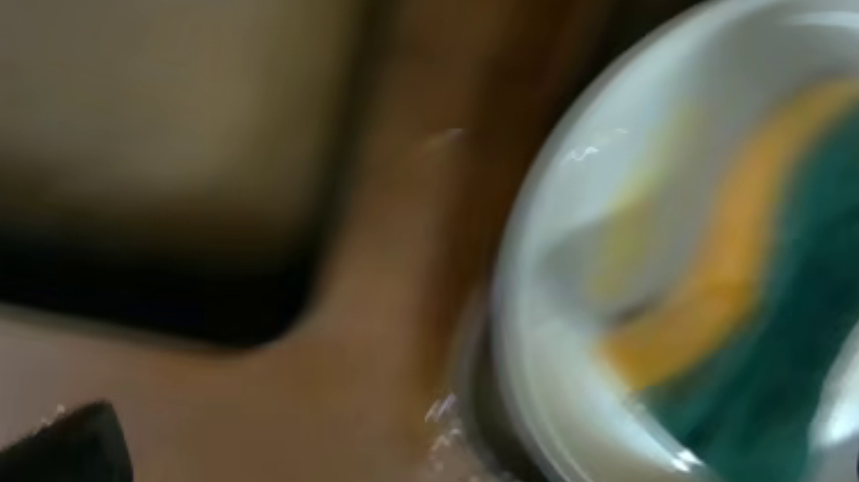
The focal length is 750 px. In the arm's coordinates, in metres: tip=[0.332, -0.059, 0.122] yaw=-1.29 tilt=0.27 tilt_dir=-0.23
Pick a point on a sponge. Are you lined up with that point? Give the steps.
Sponge: at (800, 290)
Spot straight below the gripper: (437, 194)
Offset right in the image ≈ 0.099 m
Offset up in the image ≈ -0.021 m
Image right, in the arm's axes = (cos(yaw), sin(yaw)) = (cos(-1.29), sin(-1.29)) = (0.277, -0.961)
Image up, in the arm's axes = (-sin(yaw), cos(yaw)) = (0.961, 0.277)
Move = offset right · image right + offset up · image up = 0.099 · (0.277, -0.961) + (-0.021) · (0.961, 0.277) = (0.007, -0.101) m
New position = tip + move = (0.332, -0.059) + (0.007, -0.101) = (0.339, -0.160) m
Length of the move = √(0.007² + (-0.101)²) = 0.101 m
Lined up (within 0.02 m)? 0.101 ≥ 0.02, so no
